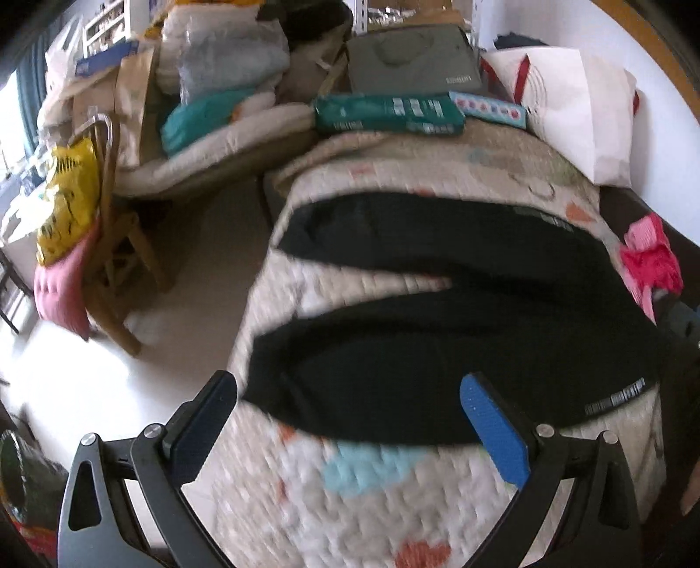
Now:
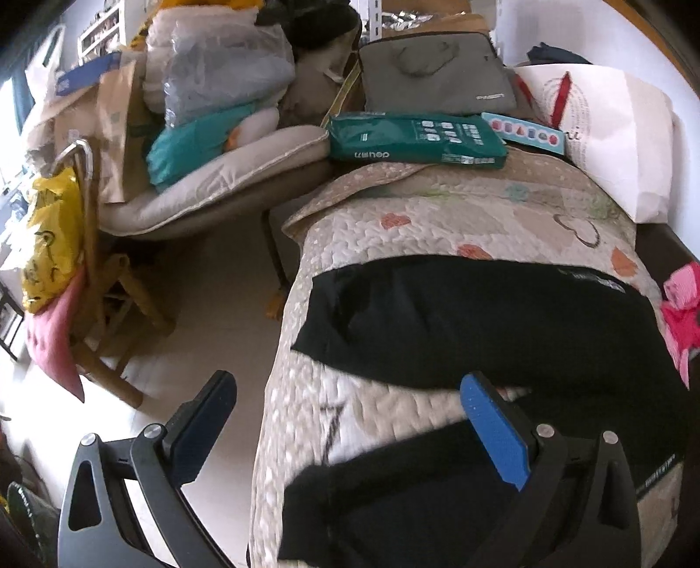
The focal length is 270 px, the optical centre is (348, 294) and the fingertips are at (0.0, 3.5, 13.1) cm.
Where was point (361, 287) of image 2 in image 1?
[328, 210]
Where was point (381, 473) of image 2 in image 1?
[328, 320]
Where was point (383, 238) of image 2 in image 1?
[351, 183]
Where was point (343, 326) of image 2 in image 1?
[312, 232]
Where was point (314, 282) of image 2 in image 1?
[294, 211]
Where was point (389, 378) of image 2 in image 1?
[344, 262]
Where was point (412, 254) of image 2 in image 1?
[373, 191]
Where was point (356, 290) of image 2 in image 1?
[325, 212]
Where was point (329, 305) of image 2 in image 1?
[302, 221]
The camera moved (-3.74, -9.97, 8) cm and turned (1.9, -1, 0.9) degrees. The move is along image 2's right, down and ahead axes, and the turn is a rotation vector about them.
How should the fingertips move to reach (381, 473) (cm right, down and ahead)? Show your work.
Same point in image 1: (328, 320)
Lens distortion: too large to triangulate
Depth: about 16.6 cm
Right of the camera: about 2.4 cm
Down from the camera: about 13.2 cm
From the fingertips = (right, down, depth) - fingertips = (2.4, 13.2, 16.6) - (0.0, 3.5, 13.1) = (2.4, 9.7, 3.5) cm
Would closing now pinch that exact spot? no
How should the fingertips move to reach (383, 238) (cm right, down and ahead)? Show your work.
Same point in image 1: (351, 183)
Lens distortion: too large to triangulate
Depth: about 35.2 cm
Right of the camera: about 4.7 cm
Down from the camera: about -7.4 cm
From the fingertips = (right, down, depth) - fingertips = (4.7, -7.4, 35.2) - (0.0, 3.5, 13.1) = (4.7, -10.9, 22.1) cm
Would closing now pinch that exact spot? no
